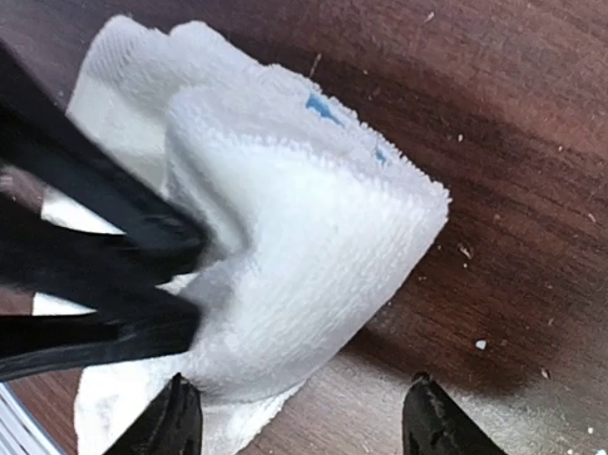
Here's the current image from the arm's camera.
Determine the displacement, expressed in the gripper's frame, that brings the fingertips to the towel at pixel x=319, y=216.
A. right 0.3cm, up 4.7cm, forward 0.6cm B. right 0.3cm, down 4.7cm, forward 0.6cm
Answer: A. right 0.3cm, up 4.7cm, forward 0.6cm
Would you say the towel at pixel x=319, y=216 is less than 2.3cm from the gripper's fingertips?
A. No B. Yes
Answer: A. No
